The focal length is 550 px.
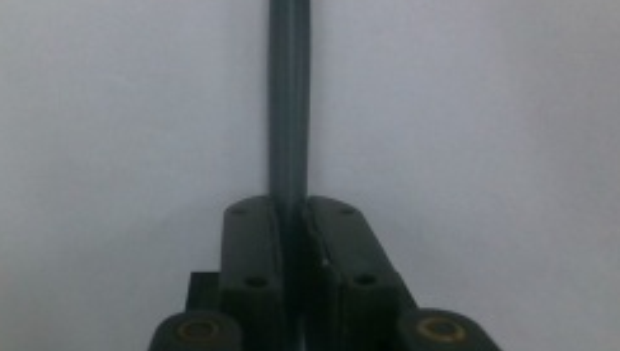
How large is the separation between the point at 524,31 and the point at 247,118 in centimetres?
5.7

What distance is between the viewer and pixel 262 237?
0.264 ft

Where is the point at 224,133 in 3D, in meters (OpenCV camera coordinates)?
(-0.017, -0.008, 0.110)

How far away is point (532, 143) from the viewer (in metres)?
0.116

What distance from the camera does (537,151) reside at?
11.7cm

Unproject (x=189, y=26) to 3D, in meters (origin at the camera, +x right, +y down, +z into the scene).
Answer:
(-0.024, -0.030, 0.110)

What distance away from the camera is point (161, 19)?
4.31 inches

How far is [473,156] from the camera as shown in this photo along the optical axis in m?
0.115

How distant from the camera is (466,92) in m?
0.115

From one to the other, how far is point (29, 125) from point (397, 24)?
0.077m

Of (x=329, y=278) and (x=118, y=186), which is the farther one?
(x=118, y=186)

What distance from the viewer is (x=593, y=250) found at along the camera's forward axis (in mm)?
117

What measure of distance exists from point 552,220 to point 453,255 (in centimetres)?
2.1

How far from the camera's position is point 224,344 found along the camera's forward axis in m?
0.062

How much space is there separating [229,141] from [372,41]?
0.034 m

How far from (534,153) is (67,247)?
96mm

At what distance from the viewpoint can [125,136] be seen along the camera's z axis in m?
0.108

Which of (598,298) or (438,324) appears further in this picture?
(598,298)

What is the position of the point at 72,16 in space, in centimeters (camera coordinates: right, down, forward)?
(-4.8, -3.2, 10.8)

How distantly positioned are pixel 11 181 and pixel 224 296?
2.48 inches

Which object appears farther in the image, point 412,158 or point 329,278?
point 412,158
